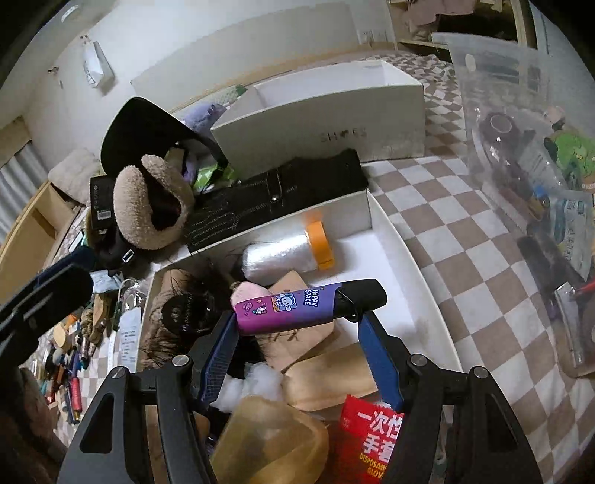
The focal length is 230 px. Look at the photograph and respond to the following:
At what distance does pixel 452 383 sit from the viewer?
0.060 meters

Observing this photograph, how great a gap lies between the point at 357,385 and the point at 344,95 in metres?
0.303

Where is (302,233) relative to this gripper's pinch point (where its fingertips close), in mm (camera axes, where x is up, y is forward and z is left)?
(58, 82, -2)

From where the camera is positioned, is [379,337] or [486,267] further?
[486,267]

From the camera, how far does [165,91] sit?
783 mm

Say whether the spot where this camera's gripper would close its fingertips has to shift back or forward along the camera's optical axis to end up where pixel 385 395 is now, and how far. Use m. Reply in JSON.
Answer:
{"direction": "back", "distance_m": 0.058}

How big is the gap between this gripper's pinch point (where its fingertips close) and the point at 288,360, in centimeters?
5.2

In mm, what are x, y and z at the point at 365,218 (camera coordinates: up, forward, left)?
(39, 229, -68)

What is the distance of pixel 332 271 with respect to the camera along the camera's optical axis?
22.3 cm

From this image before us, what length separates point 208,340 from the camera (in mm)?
87

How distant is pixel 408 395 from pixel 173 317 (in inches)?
6.86

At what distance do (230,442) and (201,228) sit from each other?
0.890 feet

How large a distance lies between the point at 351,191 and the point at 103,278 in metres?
0.454

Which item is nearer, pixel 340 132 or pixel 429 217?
pixel 429 217

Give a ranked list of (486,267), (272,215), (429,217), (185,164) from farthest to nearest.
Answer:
(185,164)
(272,215)
(429,217)
(486,267)

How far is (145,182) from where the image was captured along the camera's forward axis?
27.3 cm

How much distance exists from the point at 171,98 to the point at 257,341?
1.249m

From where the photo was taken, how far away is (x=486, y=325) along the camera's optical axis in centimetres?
14.0

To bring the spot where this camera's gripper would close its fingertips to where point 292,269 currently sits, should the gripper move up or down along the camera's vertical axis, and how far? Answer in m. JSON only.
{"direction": "up", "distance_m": 0.025}

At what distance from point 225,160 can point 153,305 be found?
245mm

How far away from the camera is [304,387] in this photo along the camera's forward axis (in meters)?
0.135

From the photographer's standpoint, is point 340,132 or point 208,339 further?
point 340,132

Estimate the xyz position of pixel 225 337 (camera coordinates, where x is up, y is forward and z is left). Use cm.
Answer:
(-3.6, 9.4, 3.3)

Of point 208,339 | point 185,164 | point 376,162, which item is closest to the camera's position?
point 208,339

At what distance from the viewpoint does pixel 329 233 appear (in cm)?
23.8

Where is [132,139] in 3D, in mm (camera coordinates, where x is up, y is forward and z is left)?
(192, 267, 275)

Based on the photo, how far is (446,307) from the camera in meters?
0.165
